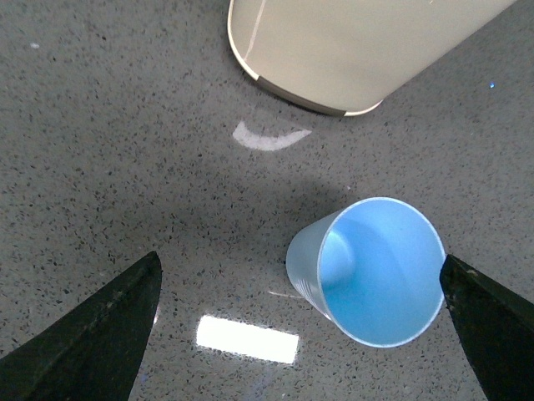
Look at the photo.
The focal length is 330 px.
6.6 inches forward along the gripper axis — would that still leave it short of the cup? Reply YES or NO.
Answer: NO
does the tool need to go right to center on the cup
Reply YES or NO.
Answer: YES
